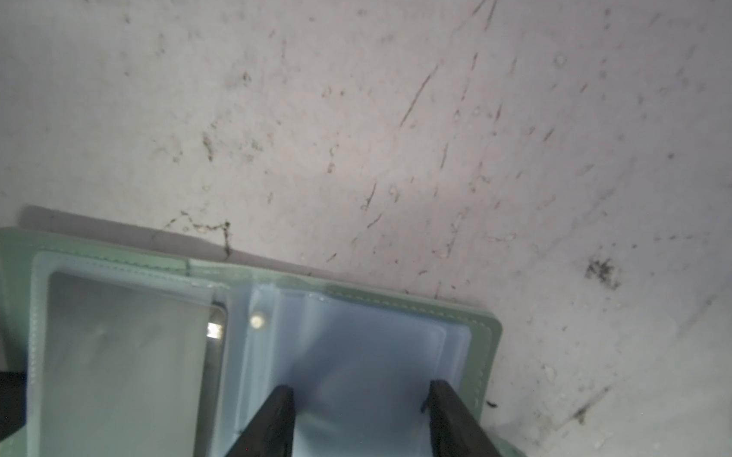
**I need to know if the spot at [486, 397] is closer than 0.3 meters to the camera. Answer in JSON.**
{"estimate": true}

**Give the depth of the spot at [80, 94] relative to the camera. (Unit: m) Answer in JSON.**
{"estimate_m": 0.087}

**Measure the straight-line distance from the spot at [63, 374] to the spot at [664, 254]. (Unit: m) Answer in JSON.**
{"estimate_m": 0.203}

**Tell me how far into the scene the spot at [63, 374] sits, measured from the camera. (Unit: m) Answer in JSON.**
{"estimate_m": 0.091}

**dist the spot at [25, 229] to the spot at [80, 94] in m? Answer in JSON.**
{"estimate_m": 0.043}

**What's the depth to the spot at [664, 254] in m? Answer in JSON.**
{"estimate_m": 0.100}

